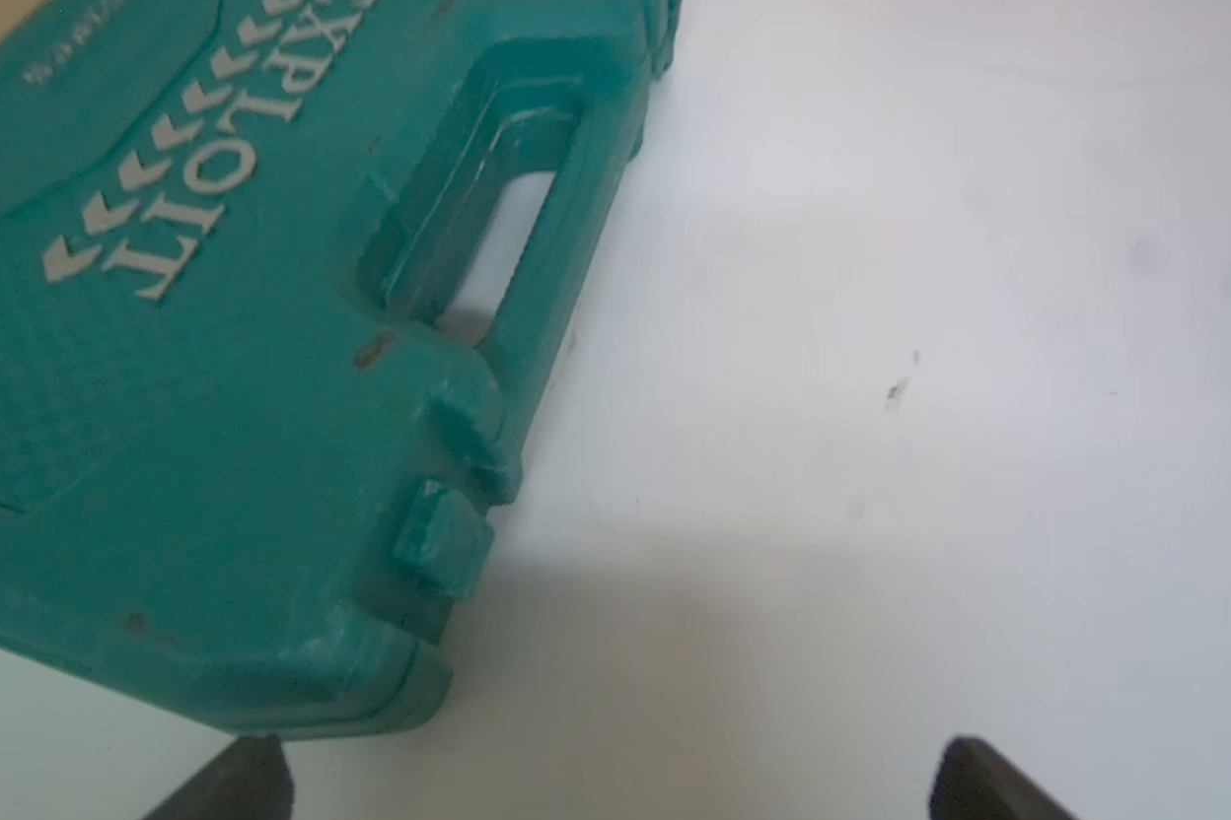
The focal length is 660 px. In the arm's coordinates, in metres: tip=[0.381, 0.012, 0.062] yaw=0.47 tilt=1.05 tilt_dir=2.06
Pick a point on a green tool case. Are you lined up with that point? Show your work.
Green tool case: pixel (127, 302)
Where the gripper would land if lowered vertically: (619, 796)
Offset right in the image: about -0.101 m
Offset up in the image: about 0.080 m
Image right, in the arm's axes = (cos(yaw), sin(yaw)) = (cos(0.47), sin(0.47)) = (0.892, 0.453)
Image up, in the arm's axes = (-sin(yaw), cos(yaw)) = (-0.453, 0.892)
Move = offset right * image right + offset up * image up = -0.101 * (0.892, 0.453) + 0.080 * (-0.453, 0.892) = (-0.126, 0.026) m
Target = tip + move = (0.381, 0.012) + (-0.126, 0.026) = (0.255, 0.038) m
Length of the move = sqrt((-0.126)^2 + 0.026^2) = 0.129 m
Lined up (within 0.02 m)? 0.129 >= 0.02, so no
